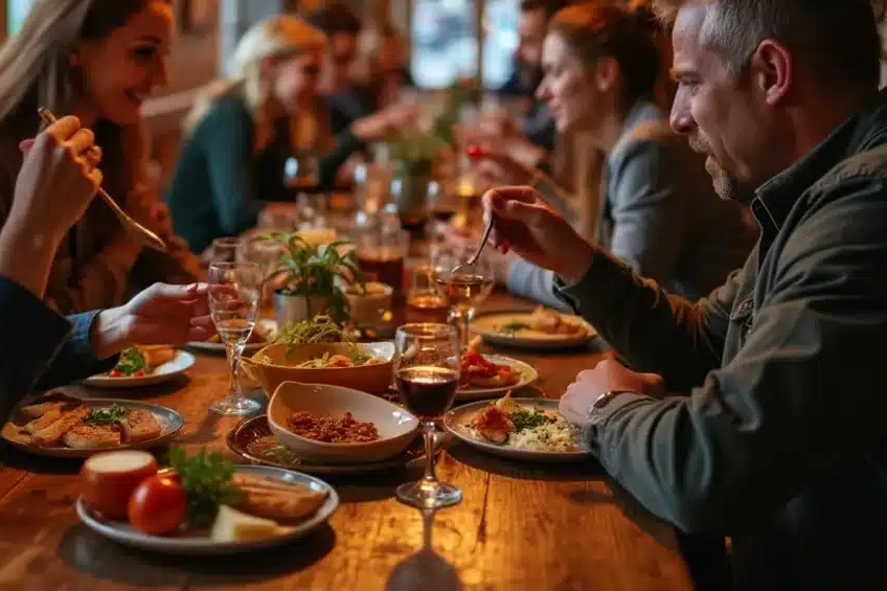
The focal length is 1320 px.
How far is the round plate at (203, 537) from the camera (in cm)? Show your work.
Opposite edges: (101, 536), (334, 488)
Physical size ≈ 25.7 cm
Apparent size = √((334 - 101)² + (536 - 488)²) = 238 px
Depth = focal length × physical size / apparent size = 1320 × 25.7 / 238 = 142.5 cm
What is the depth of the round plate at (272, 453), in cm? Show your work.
Opposite edges: (227, 437), (420, 458)
Physical size ≈ 26.5 cm
Apparent size = √((420 - 227)² + (458 - 437)²) = 194 px
Depth = focal length × physical size / apparent size = 1320 × 26.5 / 194 = 180.3 cm
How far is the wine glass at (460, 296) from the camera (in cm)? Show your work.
Opposite edges: (464, 260), (464, 351)
Physical size ≈ 16.0 cm
Apparent size = 351 - 260 = 91 px
Depth = focal length × physical size / apparent size = 1320 × 16.0 / 91 = 232.1 cm
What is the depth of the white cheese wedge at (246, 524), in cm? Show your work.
Opposite edges: (221, 506), (292, 528)
Physical size ≈ 8.0 cm
Apparent size = √((292 - 221)² + (528 - 506)²) = 74 px
Depth = focal length × physical size / apparent size = 1320 × 8.0 / 74 = 142.7 cm
